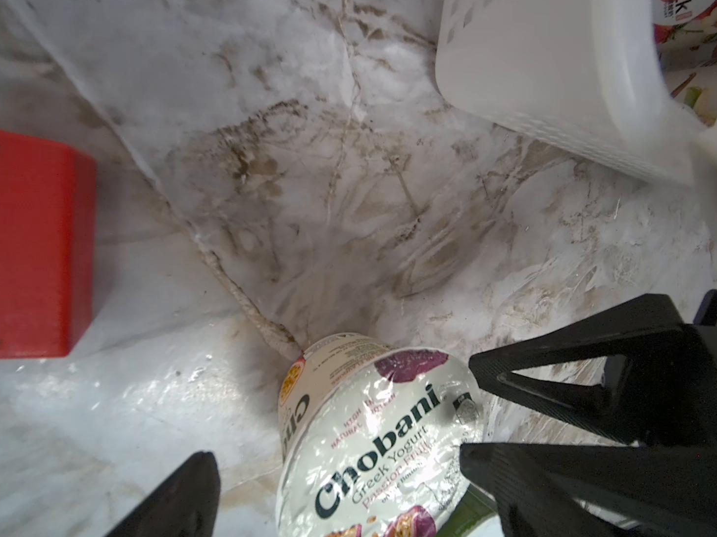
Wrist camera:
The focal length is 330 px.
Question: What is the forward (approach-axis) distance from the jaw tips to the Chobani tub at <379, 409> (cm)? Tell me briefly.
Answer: Around 2.5 cm forward.

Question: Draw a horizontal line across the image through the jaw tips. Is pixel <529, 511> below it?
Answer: Yes.

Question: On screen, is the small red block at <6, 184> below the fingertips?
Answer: No.

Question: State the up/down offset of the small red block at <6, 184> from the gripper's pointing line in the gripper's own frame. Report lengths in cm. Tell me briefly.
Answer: 7.1 cm up.

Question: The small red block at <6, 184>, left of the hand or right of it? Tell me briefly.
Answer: Left!

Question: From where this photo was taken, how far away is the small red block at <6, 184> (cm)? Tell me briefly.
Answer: Depth: 8.3 cm.

